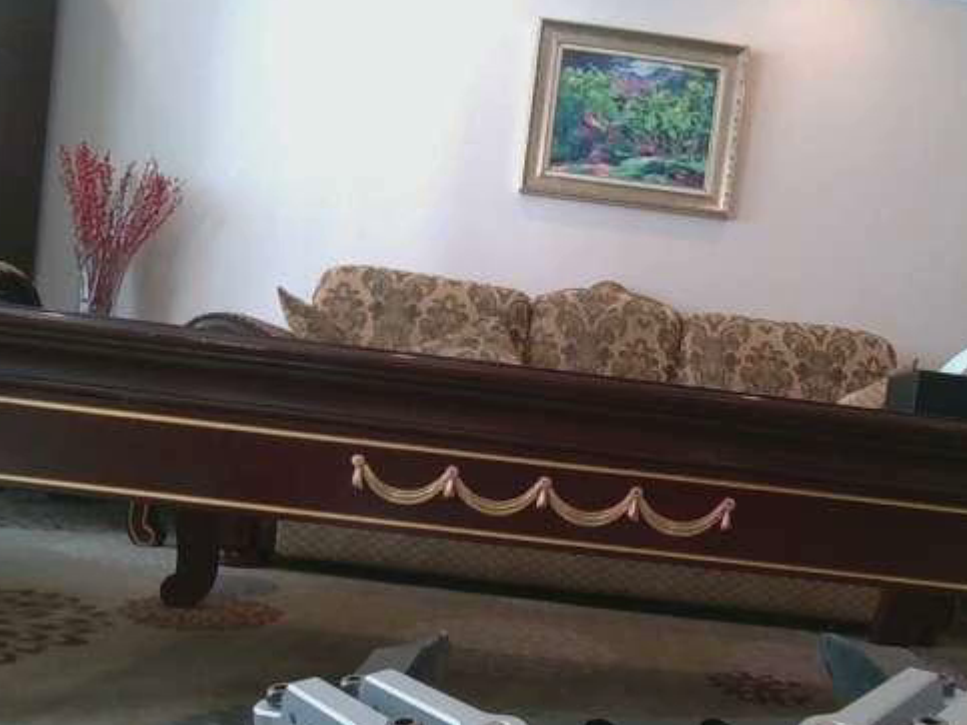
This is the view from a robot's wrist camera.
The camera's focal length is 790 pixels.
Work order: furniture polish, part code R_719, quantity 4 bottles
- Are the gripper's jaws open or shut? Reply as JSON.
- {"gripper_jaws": "open"}
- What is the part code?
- R_719
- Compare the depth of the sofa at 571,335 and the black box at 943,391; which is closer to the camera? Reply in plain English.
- Closer: the black box
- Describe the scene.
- A long dark wooden table with gold trim and a draped tassel ornament stands on a patterned carpet. Behind it are a floral-patterned sofa, a framed colorful painting on a pale wall, and a bunch of red stems. Parts of a gripper show along the bottom edge.
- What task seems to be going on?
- No clear task is visible; the open gripper is just facing a long dark table and isn't holding anything.
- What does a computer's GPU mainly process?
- Graphics and parallel computations
